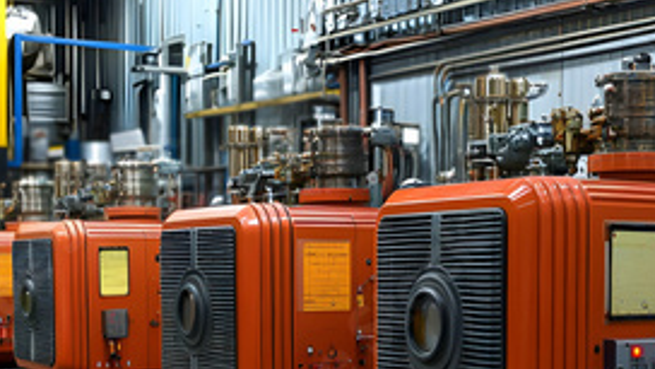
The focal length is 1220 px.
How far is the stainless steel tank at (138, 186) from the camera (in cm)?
766.0
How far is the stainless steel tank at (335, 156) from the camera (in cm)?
566.0
